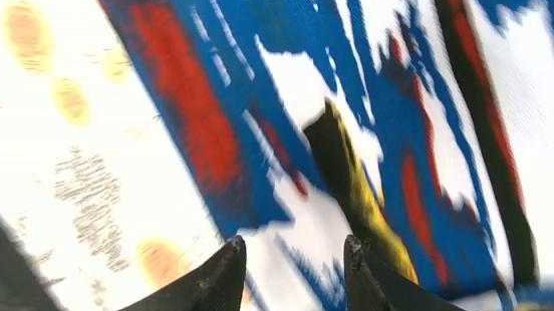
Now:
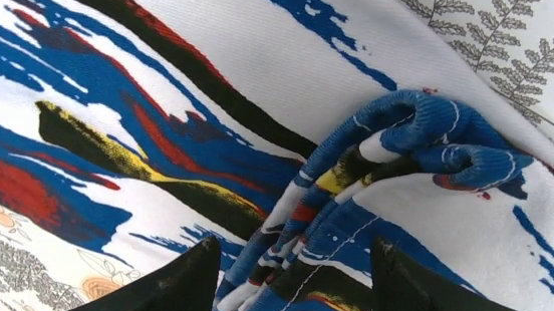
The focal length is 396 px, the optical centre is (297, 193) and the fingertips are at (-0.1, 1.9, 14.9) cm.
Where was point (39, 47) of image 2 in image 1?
[376, 69]
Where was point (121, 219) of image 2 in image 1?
[282, 217]
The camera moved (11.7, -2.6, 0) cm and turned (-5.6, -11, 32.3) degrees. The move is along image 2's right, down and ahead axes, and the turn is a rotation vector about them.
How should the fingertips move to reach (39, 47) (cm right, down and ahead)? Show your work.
Match in image 1: (376, 69)
Lens distortion: small
Corrected for the turn = (376, 69) rotated by (5.6, 11, -32.3) degrees = (361, -26)
Disparity in x = 361 − 39 = 322 px
Pixels from centre = 361 − 297 = 64 px
Depth = (focal length × move right − pixels from centre × move ahead) / disparity = (396 × 11.7 − 64 × 0) / 322 = (4633.2 − 0) / 322 = 4633.2 / 322 = 14.4 cm
Right of the camera = (x − centre x) × depth / focal length = (39 − 297) × 14.4 / 396 = -9.4 cm
Down from the camera = (y − centre y) × depth / focal length = (47 − 193) × 14.4 / 396 = -5.3 cm
Offset = (right, down, depth) − fingertips = (-9.4, -5.3, 14.4) − (-0.1, 1.9, 14.9) = (-9.3, -7.2, -0.5) cm
Between the fingers? no
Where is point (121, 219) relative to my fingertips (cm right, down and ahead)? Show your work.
Match in image 1: (282, 217)
Lens distortion: small
Corrected for the turn = (282, 217) rotated by (5.6, 11, -32.3) degrees = (359, 163)
Disparity in x = 359 − 121 = 238 px
Pixels from centre = 359 − 297 = 62 px
Depth = (focal length × move right − pixels from centre × move ahead) / disparity = (396 × 11.7 − 62 × 0) / 238 = (4633.2 − 0) / 238 = 4633.2 / 238 = 19.5 cm
Right of the camera = (x − centre x) × depth / focal length = (121 − 297) × 19.5 / 396 = -8.7 cm
Down from the camera = (y − centre y) × depth / focal length = (219 − 193) × 19.5 / 396 = 1.3 cm
Offset = (right, down, depth) − fingertips = (-8.7, 1.3, 19.5) − (-0.1, 1.9, 14.9) = (-8.6, -0.6, 4.6) cm
Between the fingers? no
